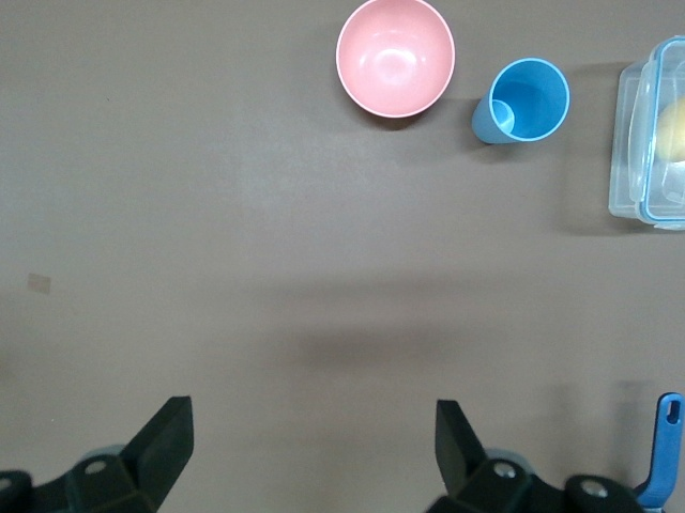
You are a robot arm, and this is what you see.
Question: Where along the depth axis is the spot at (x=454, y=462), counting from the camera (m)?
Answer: Depth: 0.121 metres.

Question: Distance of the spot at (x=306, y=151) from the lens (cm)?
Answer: It's roughly 53.3 centimetres from the lens.

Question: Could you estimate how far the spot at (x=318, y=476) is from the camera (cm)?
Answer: It's about 58.3 centimetres away.

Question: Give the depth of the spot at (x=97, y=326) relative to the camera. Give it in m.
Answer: Around 0.558 metres.

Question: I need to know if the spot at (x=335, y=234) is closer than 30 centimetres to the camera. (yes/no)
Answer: No.

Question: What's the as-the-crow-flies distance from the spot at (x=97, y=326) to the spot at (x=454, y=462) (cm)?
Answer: roughly 57.2 centimetres

